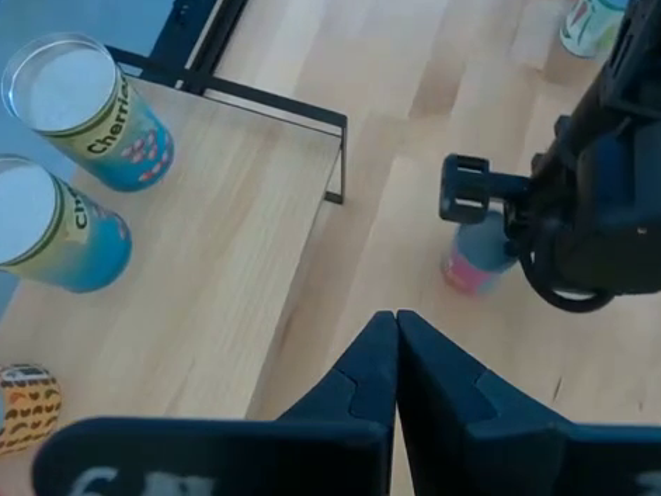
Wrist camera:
1. Any idea how far the surface at column 302, row 298 is from the surface at column 121, row 444? Tell me briefly.
About 45.8 centimeters, straight-line.
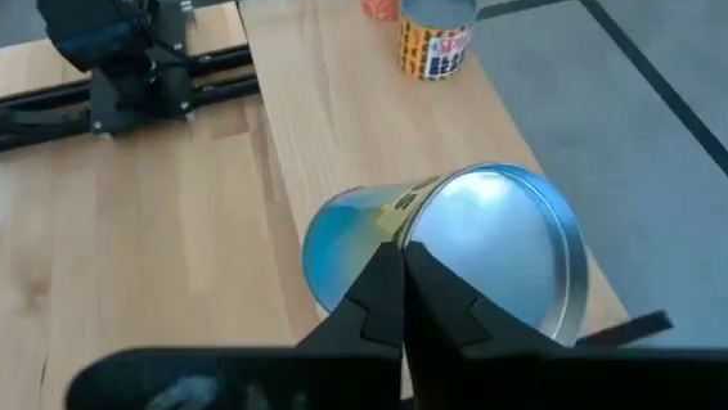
2. Any idea how far the surface at column 591, row 324 is from the surface at column 591, row 212? Tell me briefly.
About 129.7 centimeters, straight-line.
